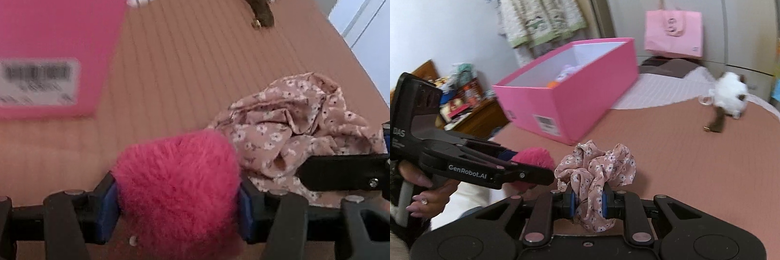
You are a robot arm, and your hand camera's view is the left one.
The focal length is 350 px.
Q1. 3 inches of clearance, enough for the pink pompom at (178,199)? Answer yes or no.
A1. yes

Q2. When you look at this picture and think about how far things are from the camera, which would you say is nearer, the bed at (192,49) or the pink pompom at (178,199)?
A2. pink pompom

